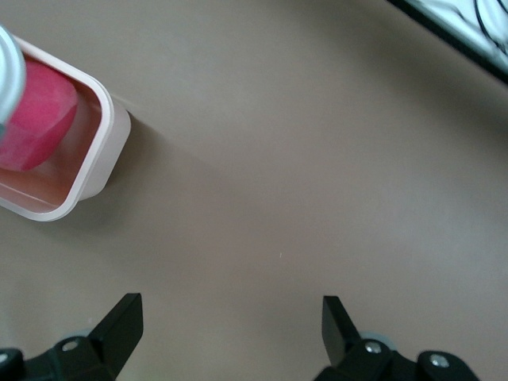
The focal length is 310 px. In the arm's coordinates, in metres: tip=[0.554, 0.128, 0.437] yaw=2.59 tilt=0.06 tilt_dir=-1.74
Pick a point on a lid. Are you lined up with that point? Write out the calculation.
Lid: at (13, 71)
Spot straight below the gripper: (253, 208)
Error right in the image ≈ -0.286 m
Error up in the image ≈ 0.199 m
Image right, in the arm's axes = (cos(yaw), sin(yaw)) = (cos(2.59), sin(2.59)) = (-0.852, 0.524)
Image up, in the arm's axes = (-sin(yaw), cos(yaw)) = (-0.524, -0.852)
Move = error right · image right + error up · image up = -0.286 · (-0.852, 0.524) + 0.199 · (-0.524, -0.852) = (0.139, -0.319) m
Target = tip + move = (0.554, 0.128) + (0.139, -0.319) = (0.693, -0.191) m
Distance to move = √(0.139² + (-0.319)²) = 0.348 m
Lined up (within 0.02 m)? 0.348 ≥ 0.02, so no
